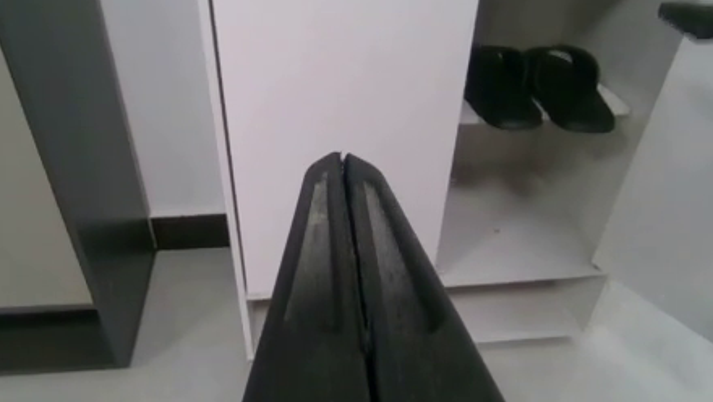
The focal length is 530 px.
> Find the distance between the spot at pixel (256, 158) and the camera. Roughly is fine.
It's 623 millimeters away.
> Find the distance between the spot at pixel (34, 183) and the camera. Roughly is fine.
It's 590 millimeters away.
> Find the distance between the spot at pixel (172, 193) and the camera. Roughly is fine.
It's 988 millimeters away.
